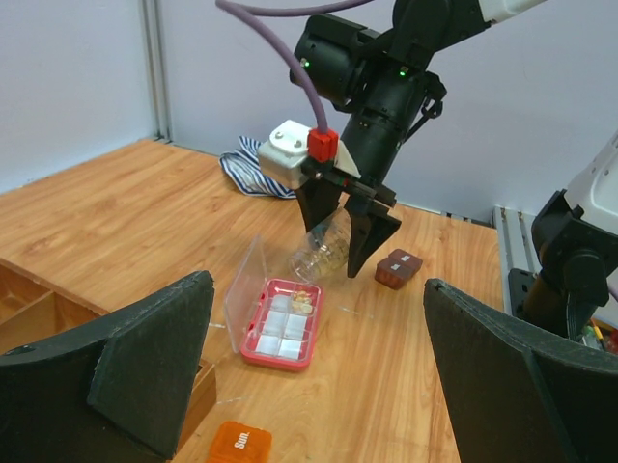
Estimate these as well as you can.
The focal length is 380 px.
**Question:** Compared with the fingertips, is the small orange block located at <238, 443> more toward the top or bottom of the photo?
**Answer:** bottom

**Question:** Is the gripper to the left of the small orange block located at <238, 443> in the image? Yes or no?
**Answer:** no

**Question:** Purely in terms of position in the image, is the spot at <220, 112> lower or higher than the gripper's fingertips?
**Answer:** higher

